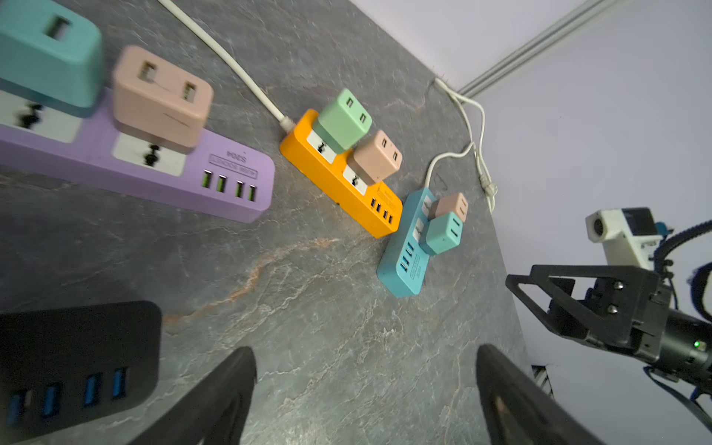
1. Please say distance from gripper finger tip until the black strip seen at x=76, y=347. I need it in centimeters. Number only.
13.6
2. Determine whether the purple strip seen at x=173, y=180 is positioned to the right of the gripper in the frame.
No
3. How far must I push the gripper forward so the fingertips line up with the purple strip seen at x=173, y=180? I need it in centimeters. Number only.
9.5
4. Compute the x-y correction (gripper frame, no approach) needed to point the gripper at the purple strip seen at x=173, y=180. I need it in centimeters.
11.9 left, 3.6 up
